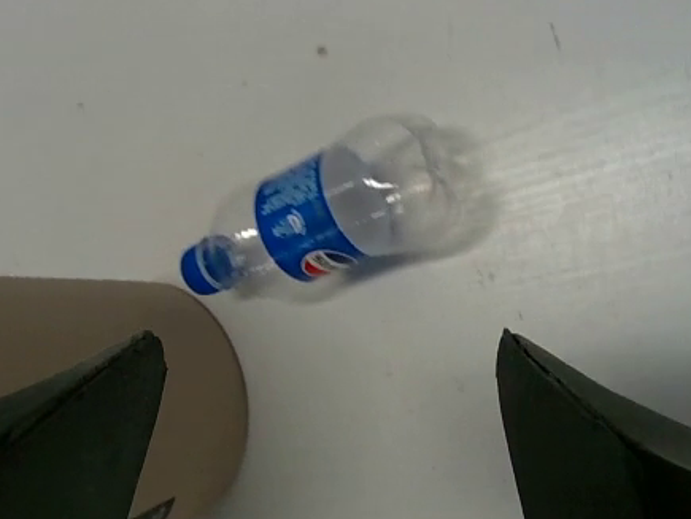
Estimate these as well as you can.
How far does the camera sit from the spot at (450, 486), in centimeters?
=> 31.1 centimeters
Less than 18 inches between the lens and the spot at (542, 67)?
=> Yep
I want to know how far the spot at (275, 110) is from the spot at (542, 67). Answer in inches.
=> 6.0 inches
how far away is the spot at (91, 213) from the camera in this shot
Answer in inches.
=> 17.6 inches
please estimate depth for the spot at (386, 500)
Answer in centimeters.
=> 32.9 centimeters
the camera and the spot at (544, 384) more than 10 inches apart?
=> Nope
